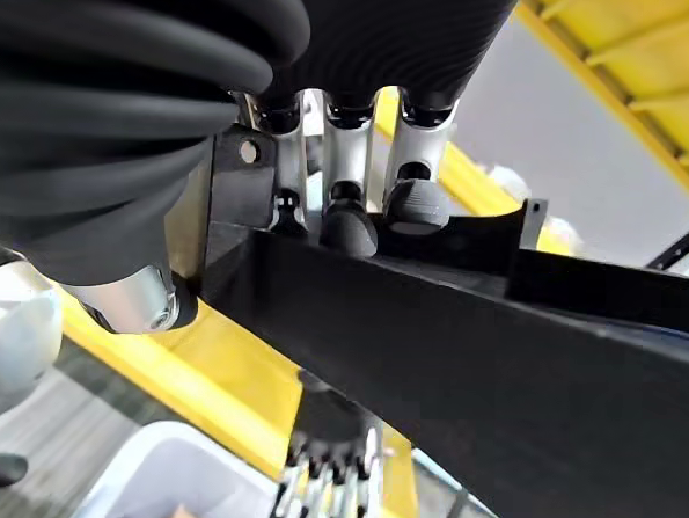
Query: From this vantage point, how far off is the spot at pixel (x=659, y=496), in m?
Result: From where the picture was taken, the spot at pixel (x=659, y=496) is about 0.065 m away.
Query: Between the spot at pixel (x=631, y=348) and the spot at pixel (x=517, y=246), which is at greater depth?
Result: Measured from the camera, the farther of the spot at pixel (x=631, y=348) and the spot at pixel (x=517, y=246) is the spot at pixel (x=517, y=246).
Query: Estimate the camera's range to the spot at pixel (x=435, y=29). Answer in m.
Result: The range from the camera to the spot at pixel (x=435, y=29) is 0.073 m.
Query: The spot at pixel (x=468, y=245) and the spot at pixel (x=616, y=438): which is further from the camera?
Result: Looking at the spot at pixel (x=468, y=245) and the spot at pixel (x=616, y=438), the one further back is the spot at pixel (x=468, y=245).
Query: Compute the depth of the spot at pixel (x=448, y=36) in camera coordinates. Answer in m.
Result: The spot at pixel (x=448, y=36) is at a depth of 0.075 m.
Query: distance from the spot at pixel (x=659, y=496) to the spot at pixel (x=616, y=438), in m?
Result: The actual distance between the spot at pixel (x=659, y=496) and the spot at pixel (x=616, y=438) is close to 0.011 m.
Query: Can you measure the spot at pixel (x=468, y=245) to the spot at pixel (x=435, y=29), in m?
Result: A straight line from the spot at pixel (x=468, y=245) to the spot at pixel (x=435, y=29) would be 0.111 m long.
Query: What's the as-the-crow-flies distance from the spot at pixel (x=631, y=348) to the spot at pixel (x=517, y=246), in m?
Result: The distance from the spot at pixel (x=631, y=348) to the spot at pixel (x=517, y=246) is 0.095 m.
